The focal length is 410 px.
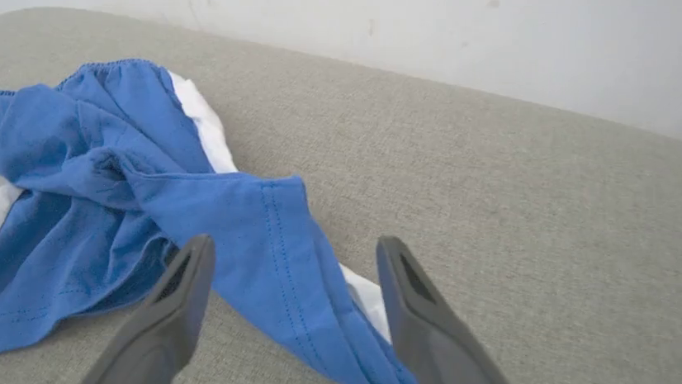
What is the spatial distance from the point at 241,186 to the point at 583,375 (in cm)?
18.2

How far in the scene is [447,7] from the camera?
0.46 metres

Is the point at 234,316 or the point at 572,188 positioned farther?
the point at 572,188

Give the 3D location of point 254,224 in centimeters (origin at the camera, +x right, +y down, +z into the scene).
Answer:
(-4.1, 1.5, 19.1)

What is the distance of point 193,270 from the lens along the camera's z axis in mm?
89

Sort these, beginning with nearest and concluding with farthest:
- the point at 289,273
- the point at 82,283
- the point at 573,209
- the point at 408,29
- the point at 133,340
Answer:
the point at 133,340, the point at 289,273, the point at 82,283, the point at 573,209, the point at 408,29

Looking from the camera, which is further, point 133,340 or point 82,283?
point 82,283

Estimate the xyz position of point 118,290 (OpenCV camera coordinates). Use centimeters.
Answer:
(-11.7, 5.1, 20.0)

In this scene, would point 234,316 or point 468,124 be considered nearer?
point 234,316

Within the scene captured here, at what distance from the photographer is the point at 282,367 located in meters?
0.18

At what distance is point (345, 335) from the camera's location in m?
0.16

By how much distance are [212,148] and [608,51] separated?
15.89 inches

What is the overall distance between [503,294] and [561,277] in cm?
3.7

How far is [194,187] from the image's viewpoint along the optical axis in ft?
0.66

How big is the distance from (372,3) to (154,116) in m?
0.32

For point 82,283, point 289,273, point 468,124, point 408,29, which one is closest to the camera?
point 289,273

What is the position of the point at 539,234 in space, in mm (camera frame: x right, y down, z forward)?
(117, 25, 248)

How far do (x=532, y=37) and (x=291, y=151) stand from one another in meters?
0.31

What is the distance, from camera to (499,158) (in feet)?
1.00

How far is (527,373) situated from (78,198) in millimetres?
250

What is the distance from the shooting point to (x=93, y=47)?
0.41m

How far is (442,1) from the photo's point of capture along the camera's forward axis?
0.46m

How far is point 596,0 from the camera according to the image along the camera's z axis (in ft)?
1.33
